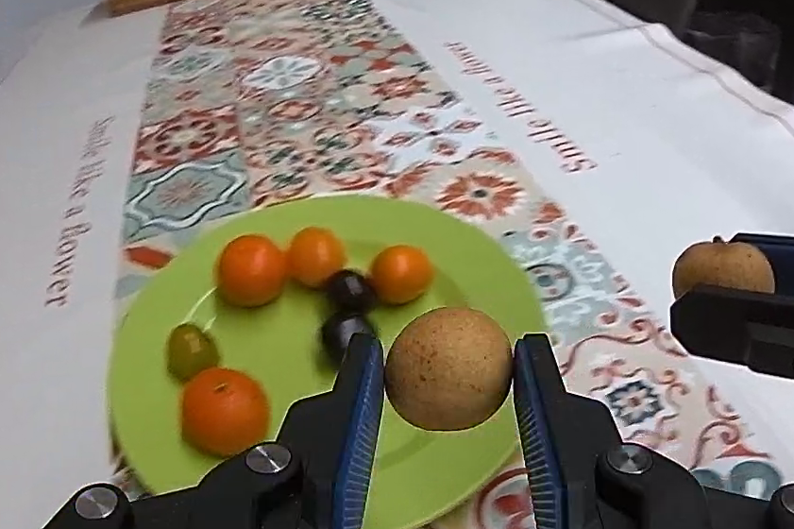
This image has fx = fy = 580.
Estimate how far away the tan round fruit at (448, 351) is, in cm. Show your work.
True size ≈ 2.7 cm
Edges: (448, 307), (448, 430)
Apparent size = 430 − 307 = 123 px
Depth = focal length × true size ÷ apparent size = 580 × 2.7 ÷ 123 = 12.7 cm
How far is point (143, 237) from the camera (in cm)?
36.4
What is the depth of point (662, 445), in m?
0.234
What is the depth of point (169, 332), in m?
0.276
